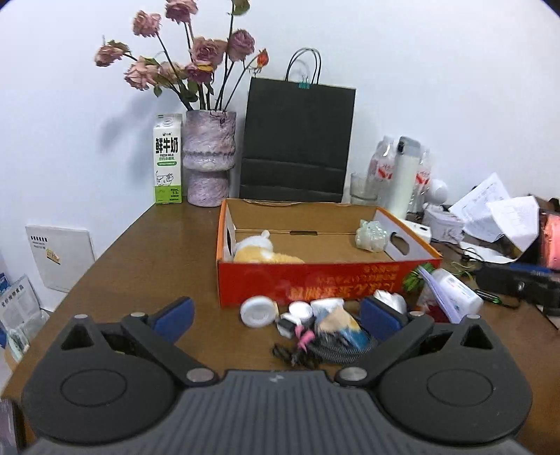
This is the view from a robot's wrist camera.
Camera-to-orange box at column 326, row 280 range (inches)?
Answer: About 13 in from the camera.
Estimate the camera's range to the spot at pixel column 245, row 270. In inches, please.
Answer: Somewhere near 12 in.
Tell me the distance between the camera and the spot at pixel column 473, row 123. In inches, please.
Answer: Somewhere near 25 in.
Compute the norm of the vector from the spot at pixel column 392, row 157 to the spot at pixel column 332, row 365. In inches, please.
Answer: About 24 in apart.
What is the depth value of the spot at pixel column 319, row 107 (inches)?
Answer: 22 in.
